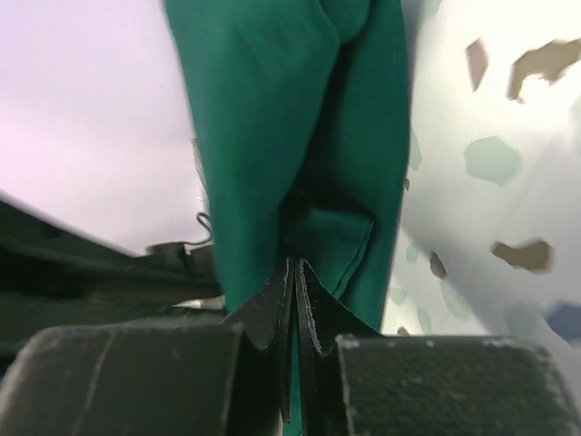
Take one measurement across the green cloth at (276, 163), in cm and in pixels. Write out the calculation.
Real size ≈ 8.1 cm
Endpoints: (202, 163), (406, 163)
Apparent size = 406 − 202 = 204 px
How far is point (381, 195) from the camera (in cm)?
15.7
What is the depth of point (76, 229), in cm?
74.6
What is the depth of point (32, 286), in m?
0.14
